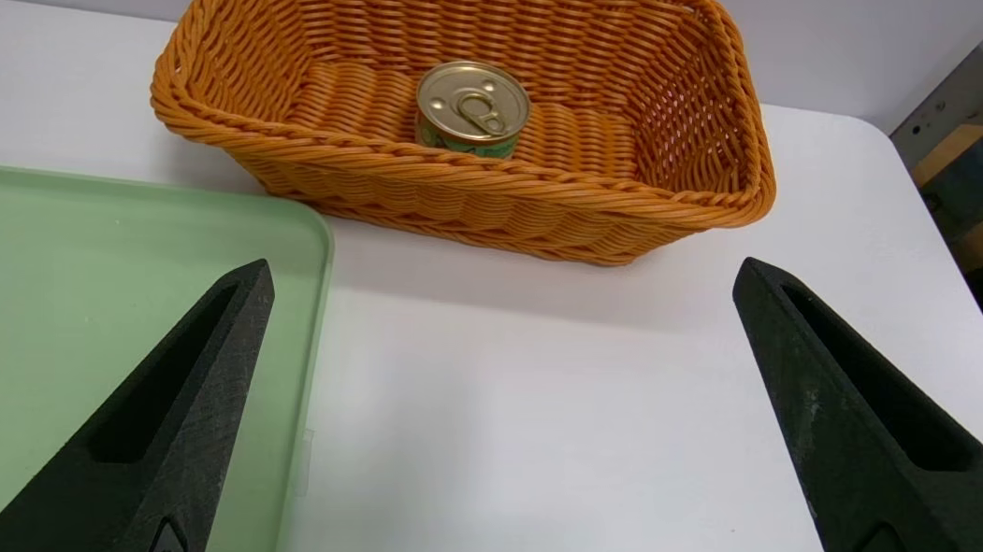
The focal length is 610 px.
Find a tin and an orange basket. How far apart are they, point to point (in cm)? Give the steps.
Tin: at (471, 109), depth: about 34.8 cm
Orange basket: at (455, 157), depth: about 26.7 cm
Offset in the image plane: about 4.8 cm
Depth offset = 34.8 - 26.7 = 8.1 cm
Distance = sqrt(offset in the image plane^2 + depth offset^2) = sqrt(4.8^2 + 8.1^2) = 9.4 cm
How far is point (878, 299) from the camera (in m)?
0.374
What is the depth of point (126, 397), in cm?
8.1
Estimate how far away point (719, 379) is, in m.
0.327
